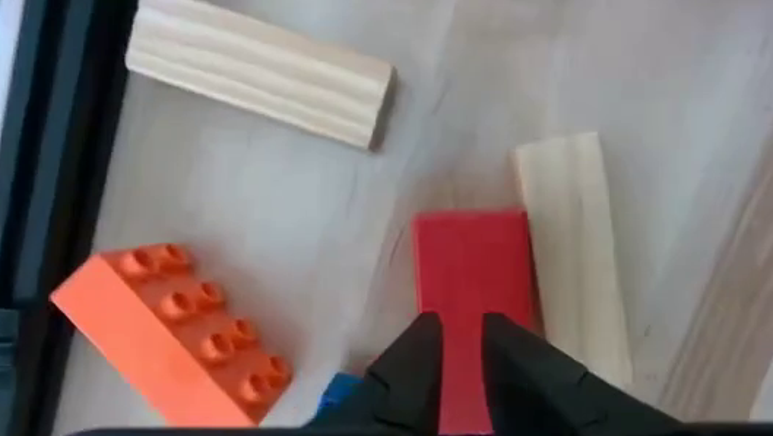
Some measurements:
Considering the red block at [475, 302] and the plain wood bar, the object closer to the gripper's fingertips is the red block.
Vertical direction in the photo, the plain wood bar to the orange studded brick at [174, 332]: down.
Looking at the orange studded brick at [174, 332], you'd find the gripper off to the right in this shot.
